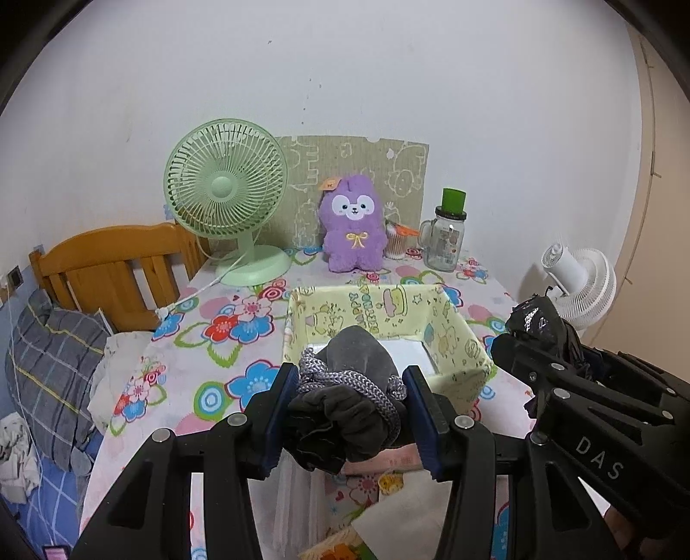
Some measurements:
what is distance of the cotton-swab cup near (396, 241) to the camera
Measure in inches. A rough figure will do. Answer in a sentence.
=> Relative to the camera, the cotton-swab cup near (396, 241) sits at a depth of 24in.
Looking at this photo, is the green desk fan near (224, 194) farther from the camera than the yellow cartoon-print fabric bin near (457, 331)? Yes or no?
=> Yes.
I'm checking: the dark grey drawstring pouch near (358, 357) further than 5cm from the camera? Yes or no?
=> Yes.
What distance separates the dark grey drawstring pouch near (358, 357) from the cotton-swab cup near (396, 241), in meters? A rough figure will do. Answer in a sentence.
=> The estimated distance from the cotton-swab cup near (396, 241) to the dark grey drawstring pouch near (358, 357) is 0.53m.
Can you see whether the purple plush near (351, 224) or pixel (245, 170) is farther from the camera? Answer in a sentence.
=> Ranking the purple plush near (351, 224) and pixel (245, 170) by depth, the farther comes out as the purple plush near (351, 224).
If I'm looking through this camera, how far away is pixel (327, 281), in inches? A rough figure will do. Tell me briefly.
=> Measured from the camera, pixel (327, 281) is 21in away.
